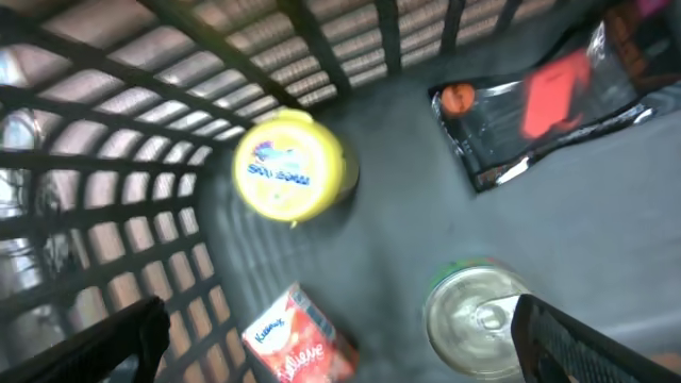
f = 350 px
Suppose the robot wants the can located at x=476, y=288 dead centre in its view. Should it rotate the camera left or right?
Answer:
right
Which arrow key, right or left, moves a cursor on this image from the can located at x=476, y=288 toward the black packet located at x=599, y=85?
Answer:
right
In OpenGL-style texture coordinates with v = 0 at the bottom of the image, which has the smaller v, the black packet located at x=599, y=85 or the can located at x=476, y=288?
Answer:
the can
